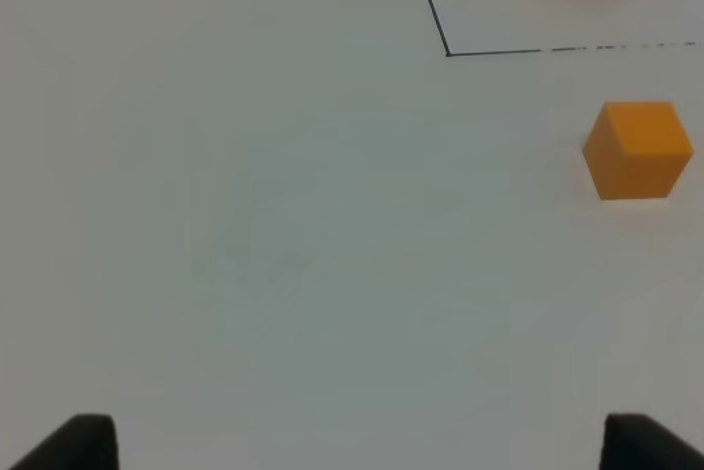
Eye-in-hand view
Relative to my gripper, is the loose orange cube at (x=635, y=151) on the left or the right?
right
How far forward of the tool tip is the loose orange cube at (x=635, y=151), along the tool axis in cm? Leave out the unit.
33.5
